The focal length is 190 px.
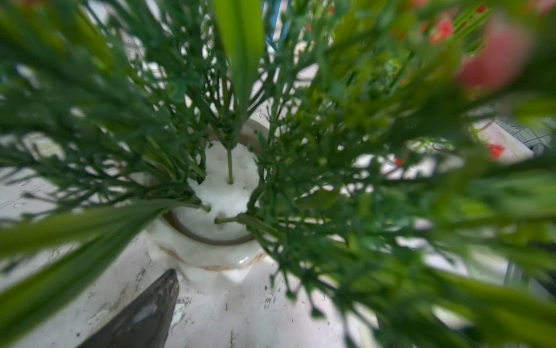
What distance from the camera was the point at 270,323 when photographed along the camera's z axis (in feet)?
0.42

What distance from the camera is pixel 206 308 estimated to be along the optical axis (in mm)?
123

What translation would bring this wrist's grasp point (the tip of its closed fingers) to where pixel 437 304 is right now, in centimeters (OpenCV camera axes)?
(4.0, -1.9, -4.7)

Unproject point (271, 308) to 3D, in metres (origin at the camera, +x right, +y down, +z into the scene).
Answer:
(-0.002, 0.088, 0.133)

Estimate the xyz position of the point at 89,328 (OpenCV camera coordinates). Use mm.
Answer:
(-100, 80, 105)

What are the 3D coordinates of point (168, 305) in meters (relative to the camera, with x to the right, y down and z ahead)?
(-0.047, 0.057, 0.087)

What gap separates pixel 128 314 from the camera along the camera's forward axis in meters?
0.07

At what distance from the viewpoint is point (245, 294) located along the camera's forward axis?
133 mm

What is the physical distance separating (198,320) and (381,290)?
0.378 feet

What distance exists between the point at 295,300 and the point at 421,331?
103 mm

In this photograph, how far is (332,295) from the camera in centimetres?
5.9

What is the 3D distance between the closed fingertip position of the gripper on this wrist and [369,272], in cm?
5.4

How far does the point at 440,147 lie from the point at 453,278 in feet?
0.10

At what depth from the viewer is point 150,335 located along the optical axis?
7.9cm

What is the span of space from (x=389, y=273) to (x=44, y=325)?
0.543 ft

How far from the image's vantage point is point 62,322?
103 mm

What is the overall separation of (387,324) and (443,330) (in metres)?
0.01

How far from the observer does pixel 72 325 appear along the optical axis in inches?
4.08

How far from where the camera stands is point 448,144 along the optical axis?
0.05 metres
